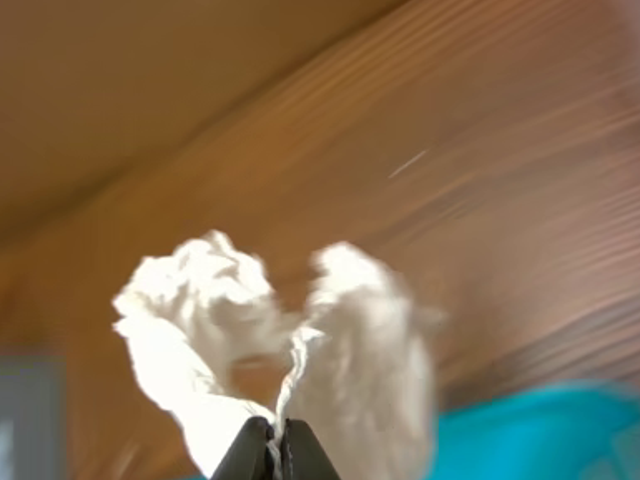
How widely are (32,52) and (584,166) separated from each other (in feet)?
1.136

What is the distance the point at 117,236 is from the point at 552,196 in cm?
36.1

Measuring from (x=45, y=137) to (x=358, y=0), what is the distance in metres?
0.259

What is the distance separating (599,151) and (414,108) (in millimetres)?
119

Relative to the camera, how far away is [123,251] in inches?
18.88

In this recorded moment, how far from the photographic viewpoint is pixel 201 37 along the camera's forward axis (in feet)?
1.219

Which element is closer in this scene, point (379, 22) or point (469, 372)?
point (469, 372)

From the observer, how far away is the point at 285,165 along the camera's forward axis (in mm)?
422

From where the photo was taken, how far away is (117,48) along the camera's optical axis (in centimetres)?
35.4

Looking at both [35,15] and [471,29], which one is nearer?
[35,15]

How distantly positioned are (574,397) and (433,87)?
0.710 ft

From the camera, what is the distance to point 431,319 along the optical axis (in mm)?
345

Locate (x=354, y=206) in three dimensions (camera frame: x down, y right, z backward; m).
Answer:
(-0.023, 0.024, -0.387)

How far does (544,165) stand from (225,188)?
23.8 cm

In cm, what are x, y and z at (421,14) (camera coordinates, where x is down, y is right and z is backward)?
(-16.4, 7.2, -40.0)

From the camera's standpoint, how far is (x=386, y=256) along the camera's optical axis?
36.9 centimetres

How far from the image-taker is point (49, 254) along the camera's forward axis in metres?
0.525

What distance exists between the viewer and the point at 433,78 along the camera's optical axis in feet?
1.260

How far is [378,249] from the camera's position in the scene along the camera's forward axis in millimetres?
372

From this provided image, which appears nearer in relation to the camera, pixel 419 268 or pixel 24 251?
pixel 419 268

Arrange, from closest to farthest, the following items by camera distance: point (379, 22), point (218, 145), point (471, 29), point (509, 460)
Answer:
point (509, 460) → point (471, 29) → point (379, 22) → point (218, 145)

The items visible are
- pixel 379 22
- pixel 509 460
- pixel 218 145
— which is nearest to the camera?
pixel 509 460

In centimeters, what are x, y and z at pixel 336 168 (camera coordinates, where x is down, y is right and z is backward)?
(-5.3, 1.1, -40.2)
